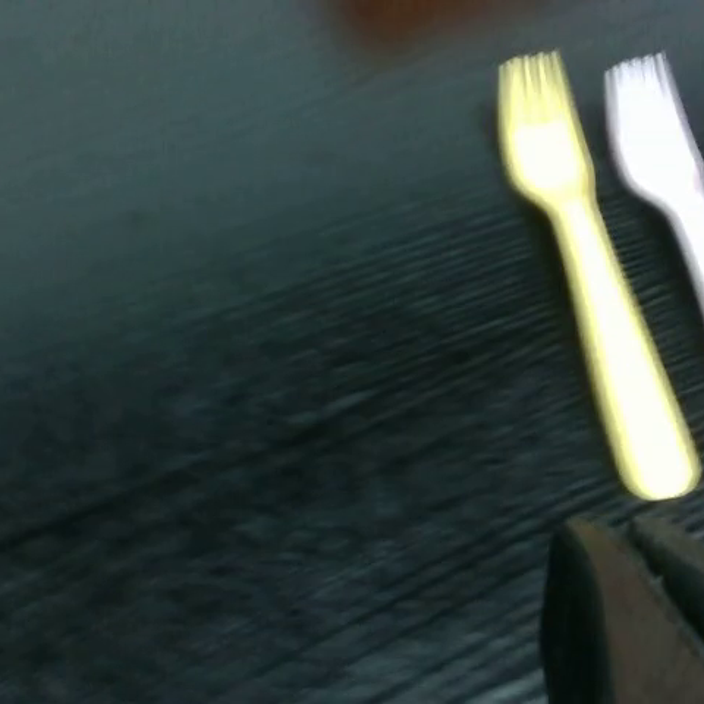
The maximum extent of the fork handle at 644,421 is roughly 11.4 cm.
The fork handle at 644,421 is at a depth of 31.6 cm.
